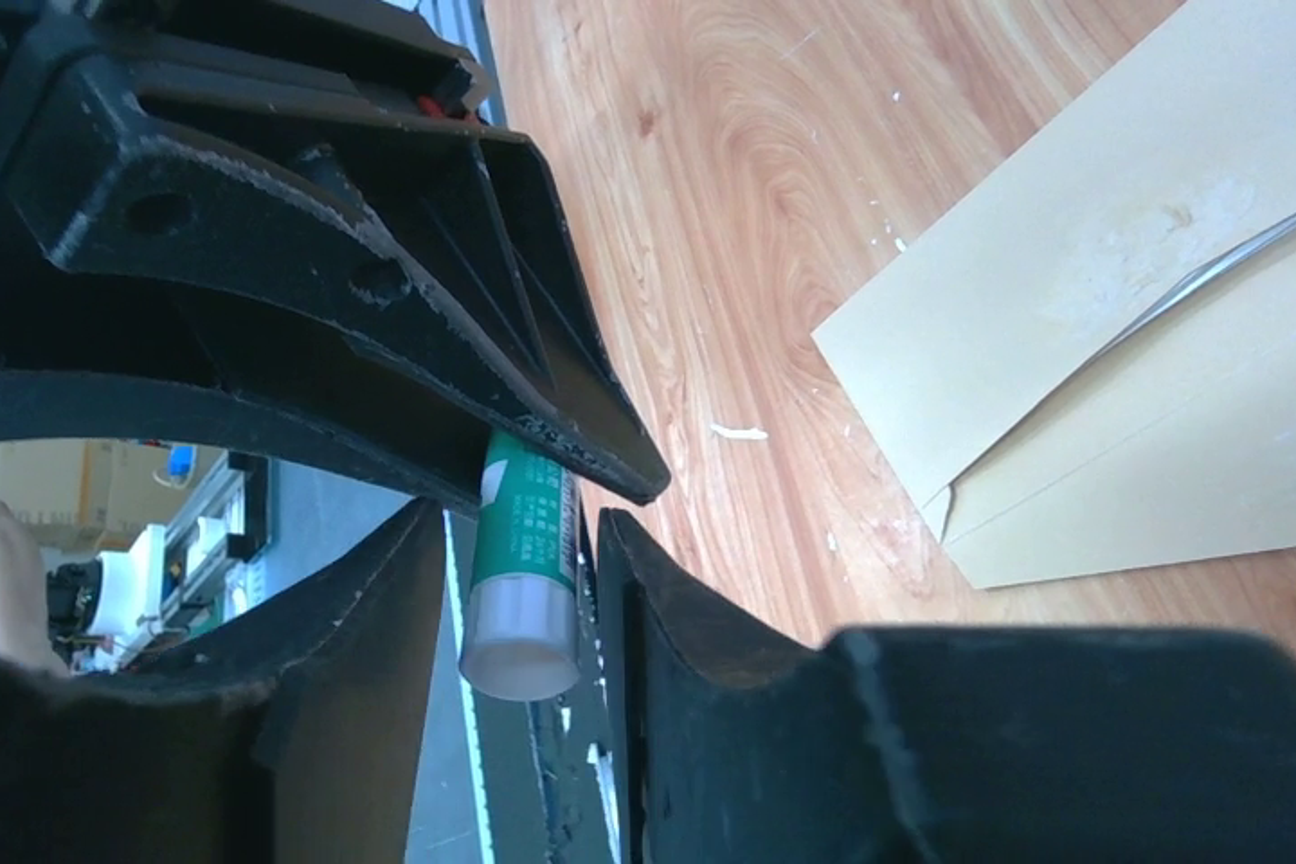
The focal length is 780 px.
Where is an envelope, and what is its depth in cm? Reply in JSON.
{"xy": [1125, 459], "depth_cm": 24.2}
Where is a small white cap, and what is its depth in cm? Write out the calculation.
Pixel: (521, 620)
Opposite edges: (519, 575), (519, 701)
Span in pixels = 701 - 575 = 126 px
Actual span ≈ 2.1 cm
Depth = focal length · actual span / span in pixels = 780 · 2.1 / 126 = 13.0 cm
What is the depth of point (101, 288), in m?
0.117
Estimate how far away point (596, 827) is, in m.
0.386
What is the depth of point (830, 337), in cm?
33.3
